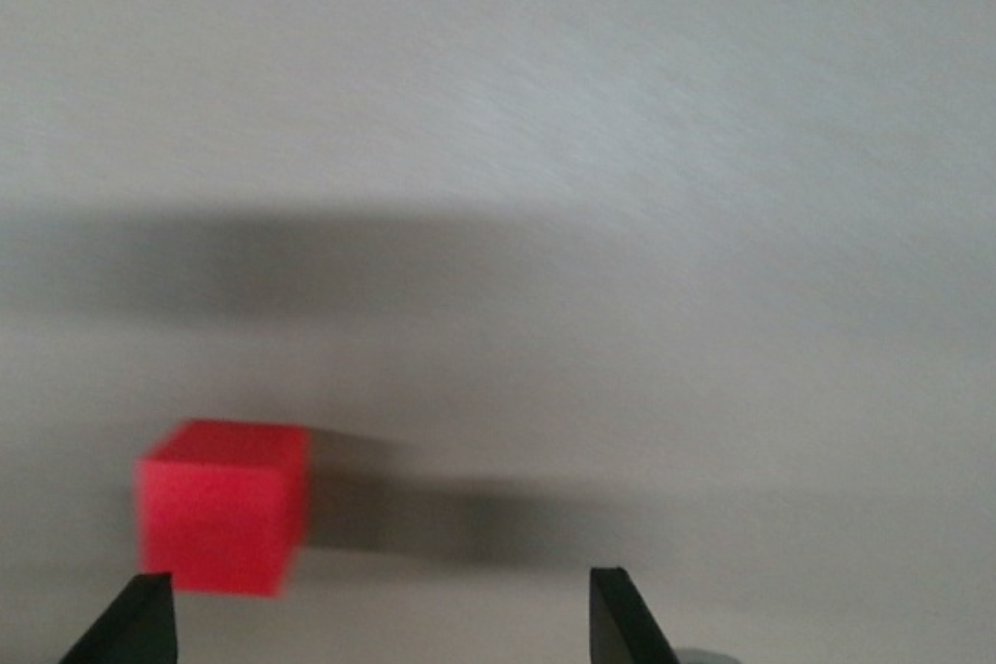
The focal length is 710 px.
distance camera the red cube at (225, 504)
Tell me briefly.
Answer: Its depth is about 174 millimetres.
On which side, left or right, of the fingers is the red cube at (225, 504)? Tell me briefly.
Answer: Left!
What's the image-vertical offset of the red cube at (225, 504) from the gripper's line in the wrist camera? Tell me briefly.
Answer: Go 14 millimetres up.
